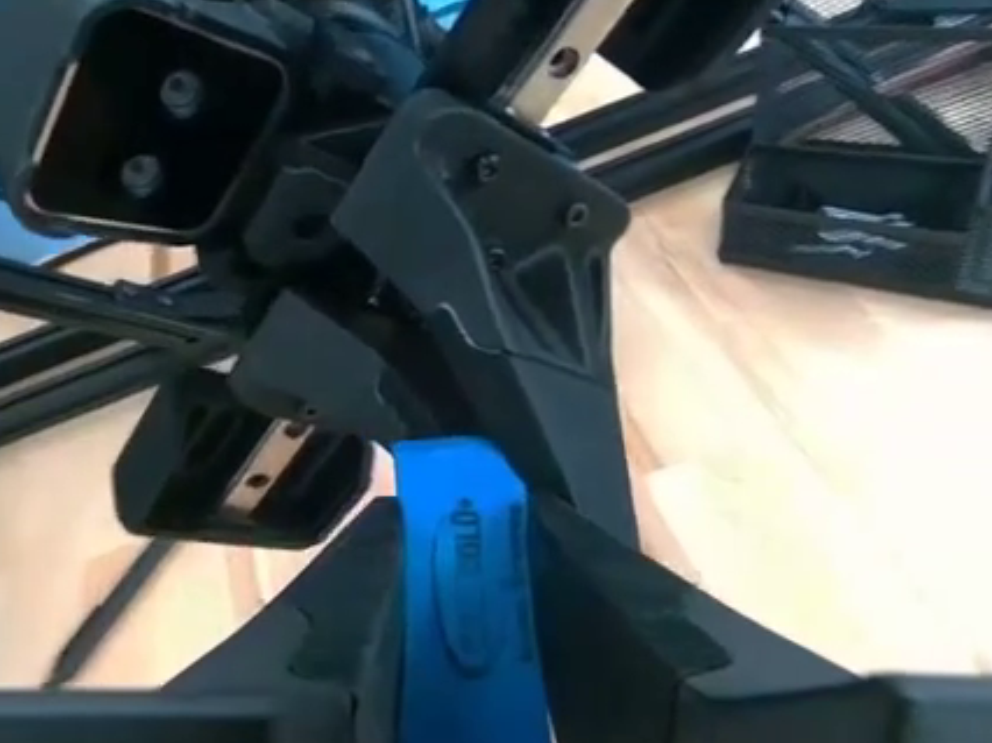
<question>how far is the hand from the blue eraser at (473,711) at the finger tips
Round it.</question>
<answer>Approximately 3 cm.</answer>
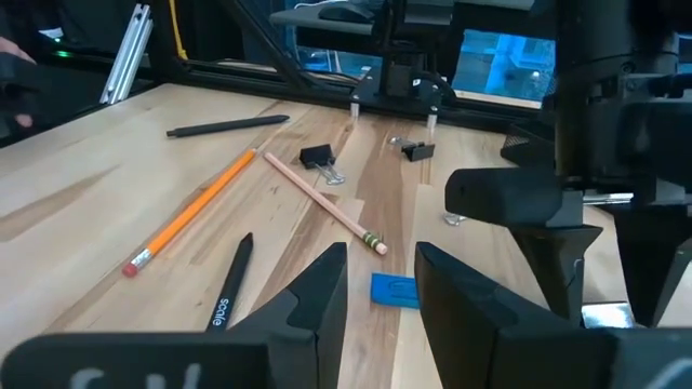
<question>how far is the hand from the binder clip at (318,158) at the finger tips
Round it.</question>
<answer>Approximately 26 cm.</answer>
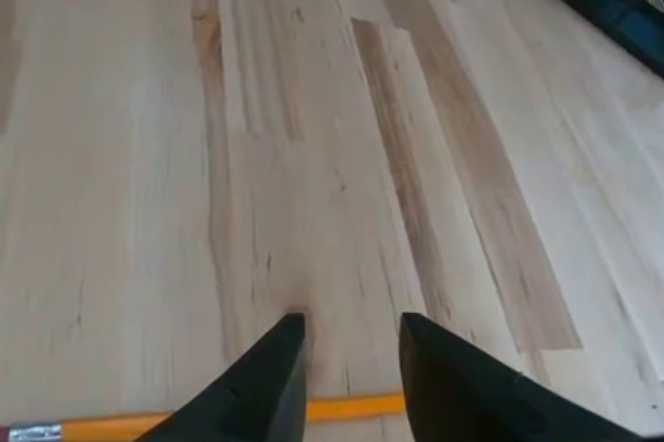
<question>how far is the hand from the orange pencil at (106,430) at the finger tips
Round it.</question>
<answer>Approximately 10 cm.</answer>
